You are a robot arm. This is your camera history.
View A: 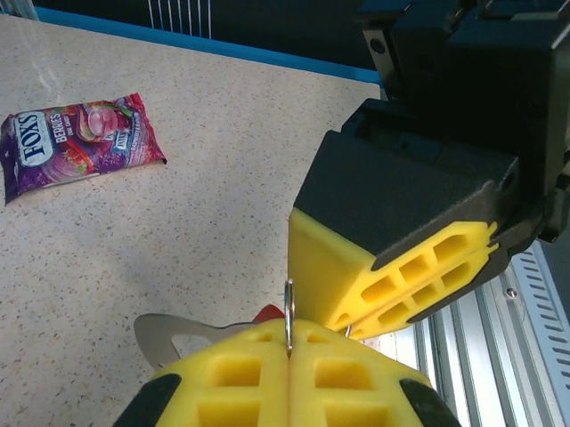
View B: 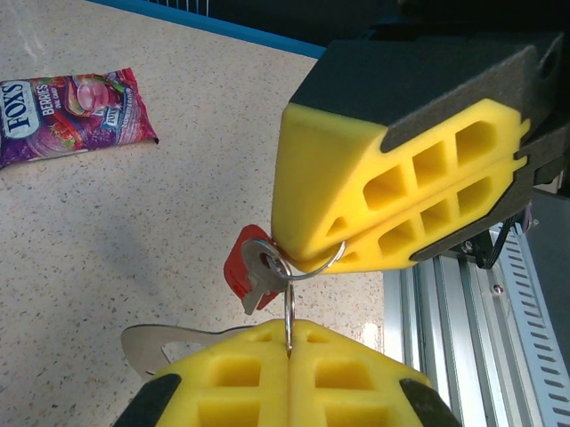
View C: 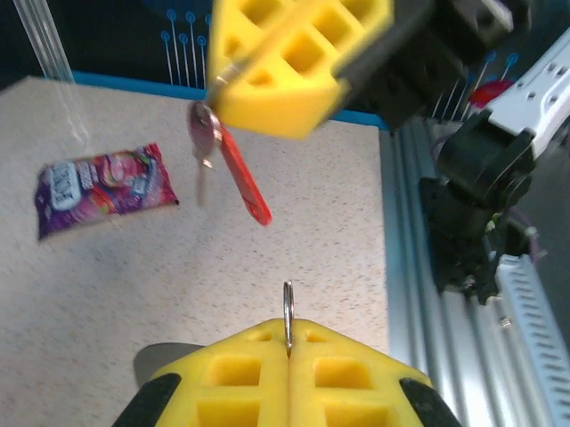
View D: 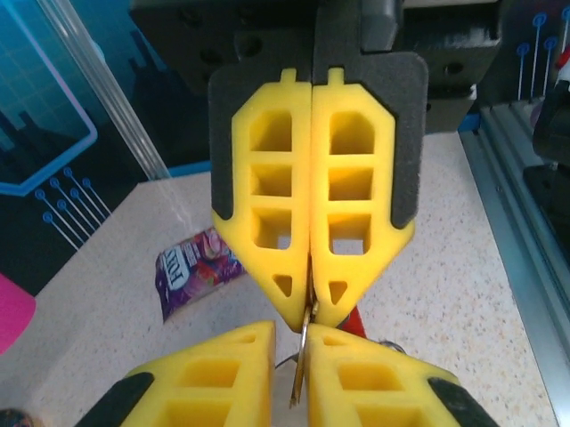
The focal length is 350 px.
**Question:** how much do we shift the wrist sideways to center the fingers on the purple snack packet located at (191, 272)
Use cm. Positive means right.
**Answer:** -13.1

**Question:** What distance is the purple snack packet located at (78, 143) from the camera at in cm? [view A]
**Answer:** 37.3

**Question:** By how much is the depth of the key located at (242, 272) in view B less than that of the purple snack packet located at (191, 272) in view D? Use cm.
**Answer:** 35.7

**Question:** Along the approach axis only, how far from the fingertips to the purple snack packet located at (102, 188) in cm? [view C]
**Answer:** 31.9

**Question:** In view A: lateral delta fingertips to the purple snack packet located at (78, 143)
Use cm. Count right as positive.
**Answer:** -23.1

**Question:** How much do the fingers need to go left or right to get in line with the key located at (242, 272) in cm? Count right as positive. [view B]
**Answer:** -1.5

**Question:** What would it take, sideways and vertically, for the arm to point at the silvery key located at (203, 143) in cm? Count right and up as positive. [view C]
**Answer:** (-2.7, 4.4)

